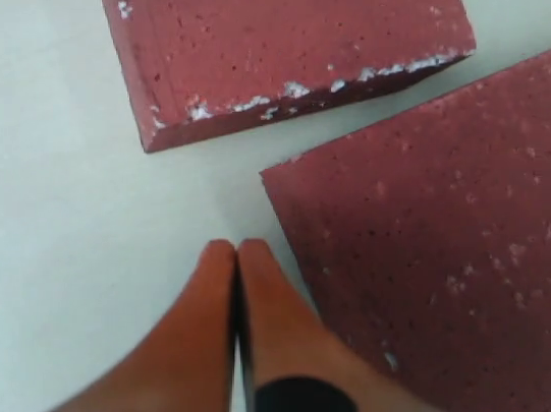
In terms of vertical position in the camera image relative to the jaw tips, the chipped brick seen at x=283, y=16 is further up.
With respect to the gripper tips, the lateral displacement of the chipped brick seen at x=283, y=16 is 1.6 cm to the right.
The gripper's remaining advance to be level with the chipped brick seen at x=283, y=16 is 7.1 cm.
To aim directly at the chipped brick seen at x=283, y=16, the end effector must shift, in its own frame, up.
